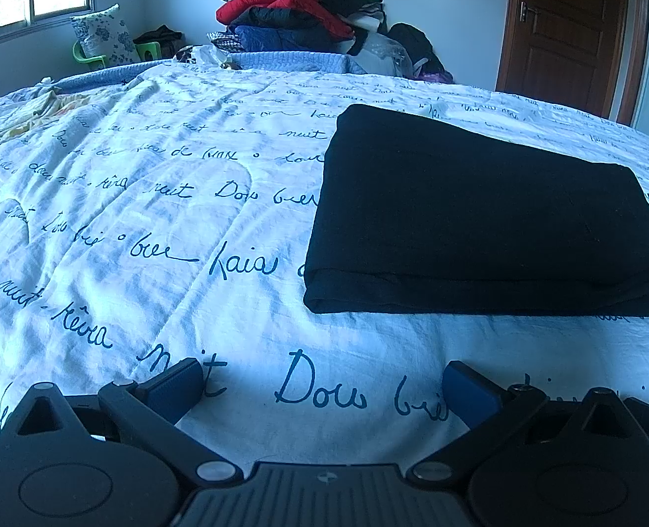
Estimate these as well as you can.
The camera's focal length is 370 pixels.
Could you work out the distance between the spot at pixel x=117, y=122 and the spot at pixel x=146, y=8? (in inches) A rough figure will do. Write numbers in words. One hundred nine inches
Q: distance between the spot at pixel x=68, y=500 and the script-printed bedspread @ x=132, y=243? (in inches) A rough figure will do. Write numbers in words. Seven inches
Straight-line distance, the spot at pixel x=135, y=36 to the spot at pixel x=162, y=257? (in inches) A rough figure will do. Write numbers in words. One hundred sixteen inches
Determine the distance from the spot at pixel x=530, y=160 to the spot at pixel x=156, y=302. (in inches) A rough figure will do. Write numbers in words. Eleven inches
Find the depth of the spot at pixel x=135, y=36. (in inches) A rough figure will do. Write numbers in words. Eighty-four inches
